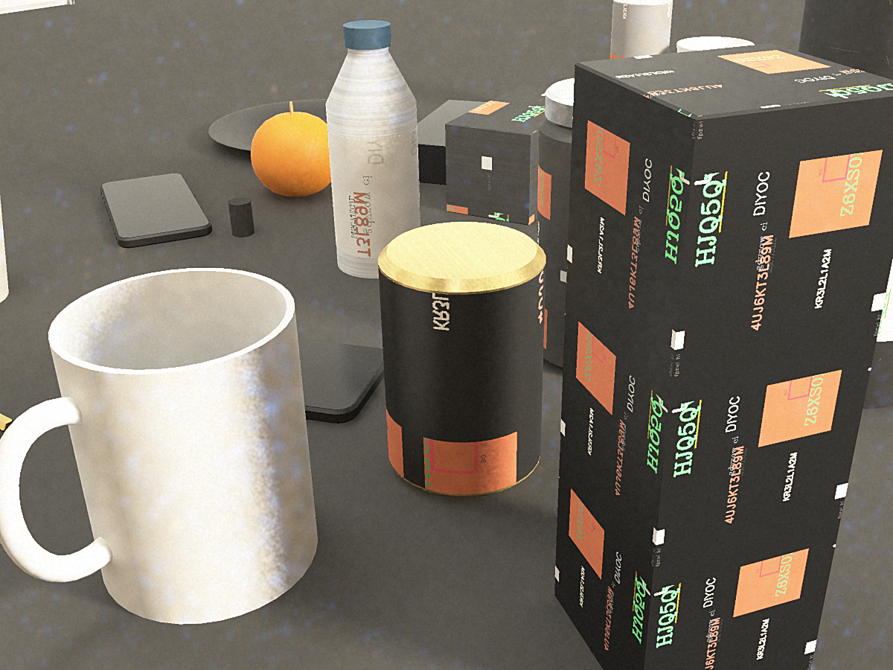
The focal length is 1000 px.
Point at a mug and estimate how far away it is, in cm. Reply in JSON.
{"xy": [177, 444], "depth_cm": 35.3}
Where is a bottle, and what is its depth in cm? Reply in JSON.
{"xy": [371, 150], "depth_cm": 64.1}
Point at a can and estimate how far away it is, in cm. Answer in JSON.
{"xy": [463, 356], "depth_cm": 42.1}
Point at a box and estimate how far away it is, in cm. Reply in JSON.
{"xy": [496, 157], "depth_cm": 75.4}
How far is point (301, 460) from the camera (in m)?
0.398
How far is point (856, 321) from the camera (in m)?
0.294
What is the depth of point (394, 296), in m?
0.424
